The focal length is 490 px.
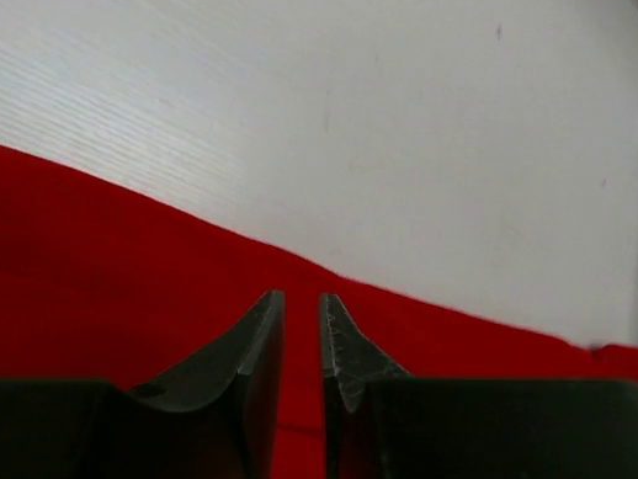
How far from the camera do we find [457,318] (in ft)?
1.14

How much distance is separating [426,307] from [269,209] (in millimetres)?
135

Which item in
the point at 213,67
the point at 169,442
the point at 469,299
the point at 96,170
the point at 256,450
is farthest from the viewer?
the point at 469,299

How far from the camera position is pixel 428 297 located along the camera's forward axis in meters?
0.34

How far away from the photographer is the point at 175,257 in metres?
0.23

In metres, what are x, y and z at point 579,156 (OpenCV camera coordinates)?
(0.245, -0.078, 0.455)

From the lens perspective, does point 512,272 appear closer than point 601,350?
Yes

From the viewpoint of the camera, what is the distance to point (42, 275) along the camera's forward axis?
198 mm

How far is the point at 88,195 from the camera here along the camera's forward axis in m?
0.21

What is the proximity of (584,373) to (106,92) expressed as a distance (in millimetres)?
449

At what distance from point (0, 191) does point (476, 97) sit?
1.036ft

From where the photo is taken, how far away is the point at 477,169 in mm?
369

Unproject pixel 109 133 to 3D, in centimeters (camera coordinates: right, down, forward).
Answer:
(-9.6, -4.8, 22.0)

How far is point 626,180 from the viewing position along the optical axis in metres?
0.51

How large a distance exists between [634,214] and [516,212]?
21.9 cm

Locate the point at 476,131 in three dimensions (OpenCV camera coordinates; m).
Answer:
(0.119, -0.082, 0.368)

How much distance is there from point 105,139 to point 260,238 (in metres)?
0.09

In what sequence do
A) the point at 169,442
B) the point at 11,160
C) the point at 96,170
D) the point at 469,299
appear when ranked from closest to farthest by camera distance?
the point at 169,442 < the point at 11,160 < the point at 96,170 < the point at 469,299

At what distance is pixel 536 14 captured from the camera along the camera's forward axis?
1.363 ft

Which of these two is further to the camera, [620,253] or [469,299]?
[620,253]

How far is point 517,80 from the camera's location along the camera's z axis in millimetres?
399

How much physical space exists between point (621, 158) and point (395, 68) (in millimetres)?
324

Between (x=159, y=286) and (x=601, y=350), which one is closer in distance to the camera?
(x=159, y=286)
